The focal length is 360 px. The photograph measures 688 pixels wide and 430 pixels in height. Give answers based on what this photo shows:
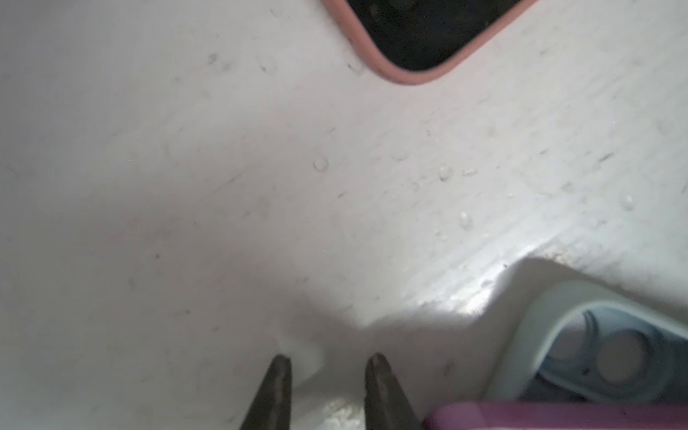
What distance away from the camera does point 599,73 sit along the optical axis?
0.084 m

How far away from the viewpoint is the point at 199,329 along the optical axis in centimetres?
9.3

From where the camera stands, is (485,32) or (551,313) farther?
(551,313)

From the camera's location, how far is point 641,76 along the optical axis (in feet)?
0.279

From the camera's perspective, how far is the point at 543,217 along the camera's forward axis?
9.2 centimetres

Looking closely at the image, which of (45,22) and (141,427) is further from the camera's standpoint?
(141,427)

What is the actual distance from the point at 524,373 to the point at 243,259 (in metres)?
0.074

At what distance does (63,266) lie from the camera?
8.6 centimetres

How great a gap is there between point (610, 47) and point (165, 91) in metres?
0.102

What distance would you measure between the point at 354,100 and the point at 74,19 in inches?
2.50

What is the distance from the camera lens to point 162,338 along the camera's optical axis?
9.3cm

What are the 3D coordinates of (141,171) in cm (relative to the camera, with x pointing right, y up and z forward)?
(-4.7, 1.0, 8.2)

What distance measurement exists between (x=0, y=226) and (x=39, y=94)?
31 millimetres

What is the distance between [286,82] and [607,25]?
0.245ft

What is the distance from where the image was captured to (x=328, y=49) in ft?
0.258

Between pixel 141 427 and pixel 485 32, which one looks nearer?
pixel 485 32

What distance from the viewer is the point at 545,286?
0.320ft

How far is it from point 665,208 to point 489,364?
0.186ft

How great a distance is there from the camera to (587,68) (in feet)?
0.274

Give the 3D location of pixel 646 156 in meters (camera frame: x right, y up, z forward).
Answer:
(0.073, 0.014, 0.090)

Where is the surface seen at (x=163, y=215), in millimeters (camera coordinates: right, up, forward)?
(-43, 0, 85)
